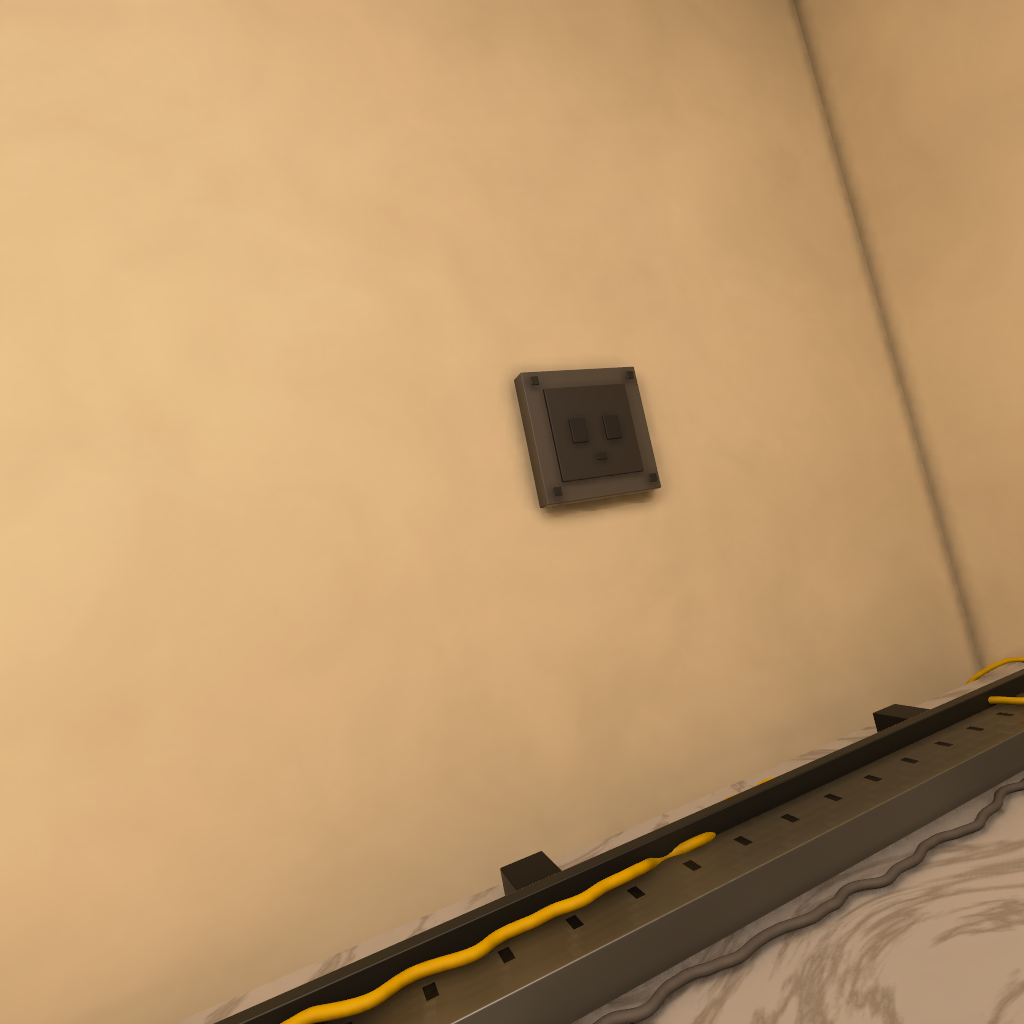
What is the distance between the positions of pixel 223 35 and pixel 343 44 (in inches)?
7.82

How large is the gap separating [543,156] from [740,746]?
1.218 metres

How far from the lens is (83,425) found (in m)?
0.757

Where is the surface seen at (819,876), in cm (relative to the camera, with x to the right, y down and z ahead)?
(35.5, 42.1, 63.8)

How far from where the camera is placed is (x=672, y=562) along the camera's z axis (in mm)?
1059

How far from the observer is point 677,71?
1.294 m

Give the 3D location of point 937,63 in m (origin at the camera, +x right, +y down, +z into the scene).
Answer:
(0.942, -0.992, 1.223)

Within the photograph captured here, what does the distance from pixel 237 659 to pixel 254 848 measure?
0.825 feet

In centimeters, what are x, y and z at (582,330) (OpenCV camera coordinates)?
(13.7, -35.3, 107.5)

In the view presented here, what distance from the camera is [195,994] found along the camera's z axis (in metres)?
0.697

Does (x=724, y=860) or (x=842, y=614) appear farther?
(x=842, y=614)

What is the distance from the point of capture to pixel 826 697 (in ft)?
3.728

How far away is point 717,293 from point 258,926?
138.7 cm

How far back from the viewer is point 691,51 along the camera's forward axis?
132.3 centimetres

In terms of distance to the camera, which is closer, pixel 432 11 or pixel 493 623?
pixel 493 623

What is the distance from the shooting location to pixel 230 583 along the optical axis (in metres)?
0.788

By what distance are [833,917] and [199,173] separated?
1.301 meters

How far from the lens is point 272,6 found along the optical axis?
96.0 cm

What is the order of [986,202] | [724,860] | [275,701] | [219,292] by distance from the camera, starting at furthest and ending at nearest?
[986,202], [219,292], [275,701], [724,860]

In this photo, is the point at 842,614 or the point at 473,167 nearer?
the point at 473,167

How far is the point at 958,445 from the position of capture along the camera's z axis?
4.239 ft

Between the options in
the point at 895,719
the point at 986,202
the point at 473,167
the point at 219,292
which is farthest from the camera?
the point at 986,202

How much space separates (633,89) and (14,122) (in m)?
1.145
